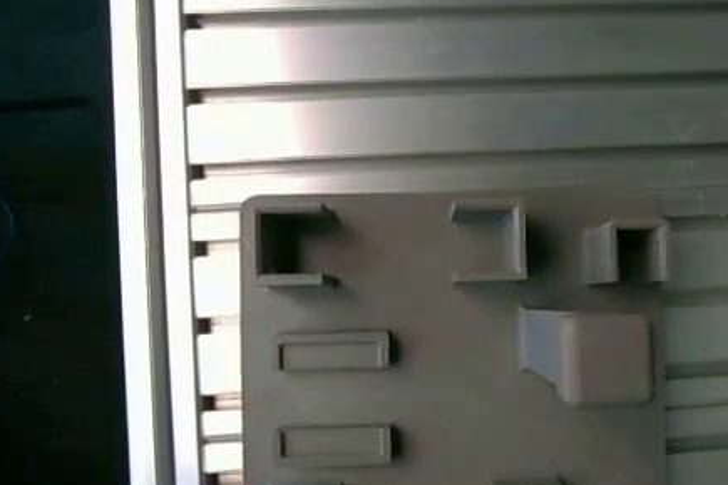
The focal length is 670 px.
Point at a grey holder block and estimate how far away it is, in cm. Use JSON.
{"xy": [593, 355], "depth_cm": 20.6}
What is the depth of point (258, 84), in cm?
34.6
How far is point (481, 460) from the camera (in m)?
0.340
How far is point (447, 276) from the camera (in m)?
0.342
